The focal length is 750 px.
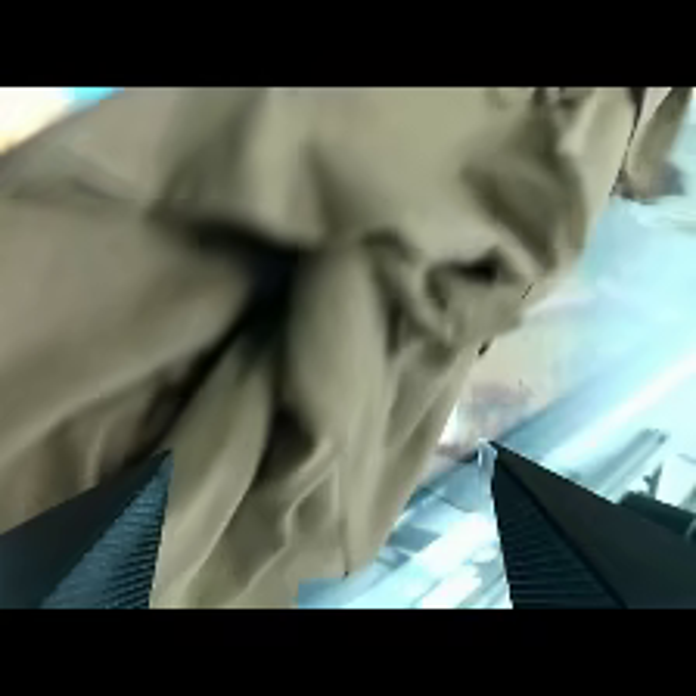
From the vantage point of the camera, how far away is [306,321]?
33.2cm

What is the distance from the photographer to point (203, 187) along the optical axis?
277 mm

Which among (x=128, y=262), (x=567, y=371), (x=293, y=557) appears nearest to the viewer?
(x=128, y=262)

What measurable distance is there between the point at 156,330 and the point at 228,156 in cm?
7.1

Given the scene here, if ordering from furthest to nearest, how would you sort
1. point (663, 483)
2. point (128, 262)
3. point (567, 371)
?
point (663, 483)
point (567, 371)
point (128, 262)

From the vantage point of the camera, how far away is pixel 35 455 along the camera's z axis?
257 mm

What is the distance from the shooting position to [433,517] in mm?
506

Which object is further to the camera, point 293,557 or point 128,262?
point 293,557

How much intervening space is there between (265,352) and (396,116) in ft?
0.405

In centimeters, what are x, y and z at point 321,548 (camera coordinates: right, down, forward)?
(-0.1, 10.1, 39.9)

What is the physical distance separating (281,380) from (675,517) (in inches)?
21.44

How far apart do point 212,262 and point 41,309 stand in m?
0.071

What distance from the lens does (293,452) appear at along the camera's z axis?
34.7 centimetres

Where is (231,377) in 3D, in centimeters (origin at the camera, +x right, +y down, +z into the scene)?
(-3.9, 0.7, 31.4)

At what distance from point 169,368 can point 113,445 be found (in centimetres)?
3.6

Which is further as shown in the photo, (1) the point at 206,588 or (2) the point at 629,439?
(2) the point at 629,439

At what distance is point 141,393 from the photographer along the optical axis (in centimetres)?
28.4

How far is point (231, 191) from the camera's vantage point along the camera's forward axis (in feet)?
0.936

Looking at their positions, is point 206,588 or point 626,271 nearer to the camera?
point 206,588

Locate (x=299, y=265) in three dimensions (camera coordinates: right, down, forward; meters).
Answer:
(-0.011, -0.042, 0.334)

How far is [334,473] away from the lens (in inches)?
14.73

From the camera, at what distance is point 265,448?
13.49 inches

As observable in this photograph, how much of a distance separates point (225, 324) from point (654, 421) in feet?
2.273
